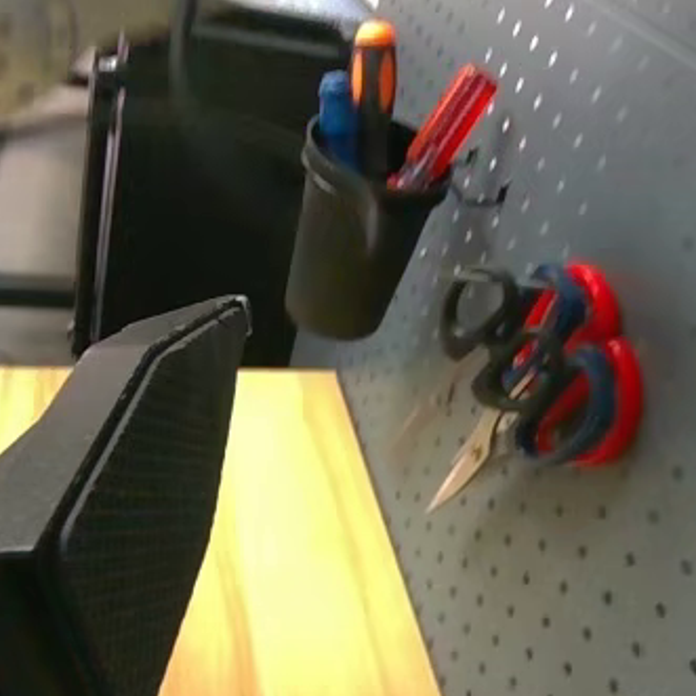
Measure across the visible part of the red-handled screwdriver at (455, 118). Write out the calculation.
True span ≈ 7.3 cm
Endpoints: (408, 189), (486, 72)
Apparent span = sqrt((486 - 408)^2 + (189 - 72)^2) = 141 px
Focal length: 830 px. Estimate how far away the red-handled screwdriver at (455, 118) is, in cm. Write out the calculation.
Distance from the camera = focal length * true span / apparent span = 830 * 7.3 / 141 = 43.0 cm
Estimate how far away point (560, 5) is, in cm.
41.2
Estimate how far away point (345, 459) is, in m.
0.623
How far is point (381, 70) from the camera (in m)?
0.435
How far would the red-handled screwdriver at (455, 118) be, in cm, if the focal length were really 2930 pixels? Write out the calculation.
Distance from the camera = focal length * true span / apparent span = 2930 * 7.3 / 141 = 151.7 cm
